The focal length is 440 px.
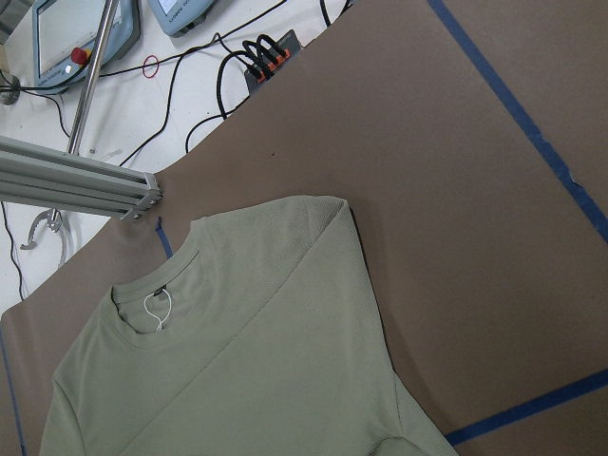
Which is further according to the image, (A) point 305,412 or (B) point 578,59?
(A) point 305,412

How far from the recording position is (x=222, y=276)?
49.7 centimetres

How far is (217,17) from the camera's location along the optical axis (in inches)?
27.00

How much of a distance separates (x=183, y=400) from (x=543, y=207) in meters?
0.424

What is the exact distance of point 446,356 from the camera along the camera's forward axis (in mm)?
370

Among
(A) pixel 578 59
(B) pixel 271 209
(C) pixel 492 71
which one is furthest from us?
(B) pixel 271 209

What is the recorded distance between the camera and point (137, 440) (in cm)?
53.8

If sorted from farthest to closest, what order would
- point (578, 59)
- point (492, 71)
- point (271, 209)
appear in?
point (271, 209)
point (492, 71)
point (578, 59)

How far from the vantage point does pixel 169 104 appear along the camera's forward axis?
0.726m

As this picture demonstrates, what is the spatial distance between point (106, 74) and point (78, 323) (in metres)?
0.465

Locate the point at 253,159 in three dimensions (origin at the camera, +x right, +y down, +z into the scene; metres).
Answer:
(-0.059, -0.076, 0.495)

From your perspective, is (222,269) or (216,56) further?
(216,56)

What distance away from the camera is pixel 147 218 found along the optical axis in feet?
1.869

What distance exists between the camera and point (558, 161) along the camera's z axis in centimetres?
34.4

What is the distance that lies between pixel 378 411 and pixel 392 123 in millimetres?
262

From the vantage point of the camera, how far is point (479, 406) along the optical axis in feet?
1.158

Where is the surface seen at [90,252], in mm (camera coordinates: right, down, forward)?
(-306, 37, 626)

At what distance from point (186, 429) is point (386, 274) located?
297 millimetres

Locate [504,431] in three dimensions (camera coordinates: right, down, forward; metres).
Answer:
(0.156, 0.160, 0.342)

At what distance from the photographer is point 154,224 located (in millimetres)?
564

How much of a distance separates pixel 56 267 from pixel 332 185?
646mm

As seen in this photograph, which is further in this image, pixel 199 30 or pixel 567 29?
pixel 199 30

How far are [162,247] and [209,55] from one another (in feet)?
1.065
